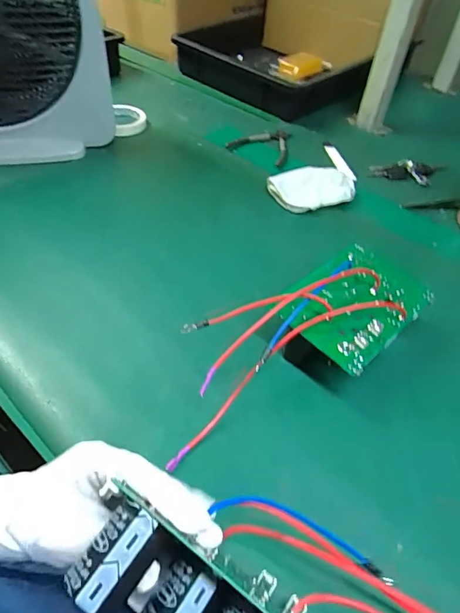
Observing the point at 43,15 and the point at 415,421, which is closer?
the point at 415,421

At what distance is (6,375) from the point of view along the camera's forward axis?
40.8 centimetres

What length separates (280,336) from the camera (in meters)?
0.40

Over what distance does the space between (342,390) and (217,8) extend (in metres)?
1.00

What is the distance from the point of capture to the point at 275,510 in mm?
284

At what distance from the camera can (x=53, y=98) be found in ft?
2.11

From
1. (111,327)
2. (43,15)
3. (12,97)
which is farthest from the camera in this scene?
(12,97)

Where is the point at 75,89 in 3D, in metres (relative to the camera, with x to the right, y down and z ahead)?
(-0.238, -0.336, 0.642)

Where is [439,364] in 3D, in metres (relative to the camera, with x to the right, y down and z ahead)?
(0.235, 0.065, 0.465)

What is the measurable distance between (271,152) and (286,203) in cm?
16.6

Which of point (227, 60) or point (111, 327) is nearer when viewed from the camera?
point (111, 327)

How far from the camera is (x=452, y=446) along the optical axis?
0.40 metres

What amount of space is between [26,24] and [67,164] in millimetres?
191

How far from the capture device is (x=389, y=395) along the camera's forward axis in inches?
16.75

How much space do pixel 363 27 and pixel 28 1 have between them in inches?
31.46

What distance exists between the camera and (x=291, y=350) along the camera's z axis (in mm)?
441

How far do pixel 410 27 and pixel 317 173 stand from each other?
0.32m

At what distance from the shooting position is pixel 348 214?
64.1 cm

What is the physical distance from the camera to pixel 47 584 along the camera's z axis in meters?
0.41

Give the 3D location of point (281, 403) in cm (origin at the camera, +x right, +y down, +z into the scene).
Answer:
(5.2, 9.7, 41.4)

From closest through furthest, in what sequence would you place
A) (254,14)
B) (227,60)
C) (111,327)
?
(111,327), (227,60), (254,14)

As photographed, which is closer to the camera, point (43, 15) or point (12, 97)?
point (43, 15)

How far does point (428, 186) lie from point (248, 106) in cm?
40.9
